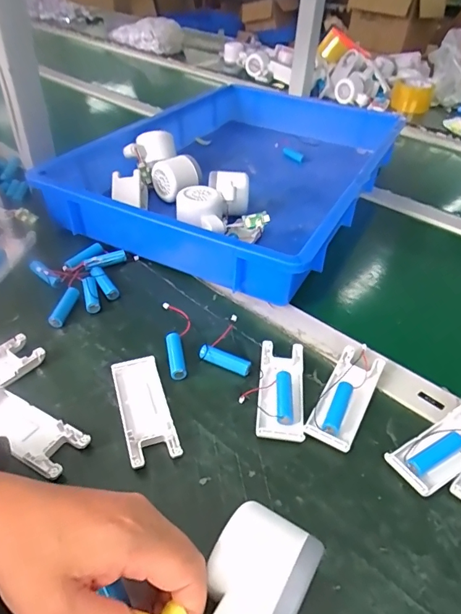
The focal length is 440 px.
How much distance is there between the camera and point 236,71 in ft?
4.040

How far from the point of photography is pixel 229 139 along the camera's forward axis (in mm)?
814

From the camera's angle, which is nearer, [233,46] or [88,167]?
[88,167]

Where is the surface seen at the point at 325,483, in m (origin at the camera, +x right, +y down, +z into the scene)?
(0.073, 0.136, 0.333)

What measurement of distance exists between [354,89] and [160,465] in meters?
0.989

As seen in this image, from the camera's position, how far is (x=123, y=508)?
9.09 inches

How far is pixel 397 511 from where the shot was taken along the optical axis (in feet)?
1.051

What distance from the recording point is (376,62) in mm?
1113

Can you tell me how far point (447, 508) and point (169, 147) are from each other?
1.923ft

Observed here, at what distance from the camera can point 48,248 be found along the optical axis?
544mm

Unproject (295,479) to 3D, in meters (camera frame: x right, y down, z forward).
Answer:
(0.050, 0.133, 0.336)

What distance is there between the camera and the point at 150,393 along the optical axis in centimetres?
38.5

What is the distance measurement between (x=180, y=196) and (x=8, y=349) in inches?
10.40

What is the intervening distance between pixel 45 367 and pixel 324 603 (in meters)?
0.297

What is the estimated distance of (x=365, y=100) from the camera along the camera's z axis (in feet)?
3.364

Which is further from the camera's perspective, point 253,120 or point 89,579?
point 253,120

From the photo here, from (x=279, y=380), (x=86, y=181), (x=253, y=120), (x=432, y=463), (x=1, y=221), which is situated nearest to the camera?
(x=432, y=463)

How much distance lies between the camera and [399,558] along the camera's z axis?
0.296 metres

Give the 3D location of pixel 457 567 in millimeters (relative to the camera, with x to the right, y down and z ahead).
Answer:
(153, 176, 294)

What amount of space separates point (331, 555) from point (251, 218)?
1.180 feet

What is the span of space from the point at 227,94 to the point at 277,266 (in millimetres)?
533

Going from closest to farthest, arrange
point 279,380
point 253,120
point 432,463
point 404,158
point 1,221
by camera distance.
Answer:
point 432,463 < point 279,380 < point 1,221 < point 253,120 < point 404,158

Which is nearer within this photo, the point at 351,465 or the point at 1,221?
the point at 351,465
